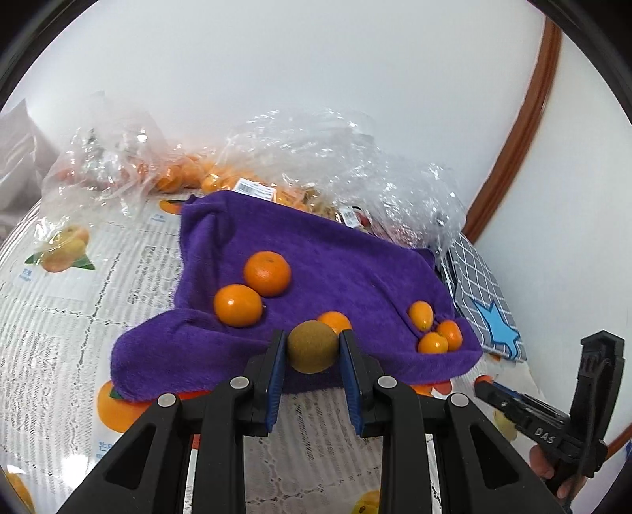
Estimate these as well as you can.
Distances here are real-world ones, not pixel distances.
pixel (298,75) to pixel (299,111) straight line	9.2 centimetres
farther one between pixel (224,100) and pixel (430,418)	Pixel (224,100)
pixel (496,323) depth	37.1 centimetres
pixel (298,75) camera depth	31.4 centimetres
pixel (142,361)/pixel (299,111) farther from lens	Pixel (299,111)
depth to pixel (245,332)	17.5 centimetres
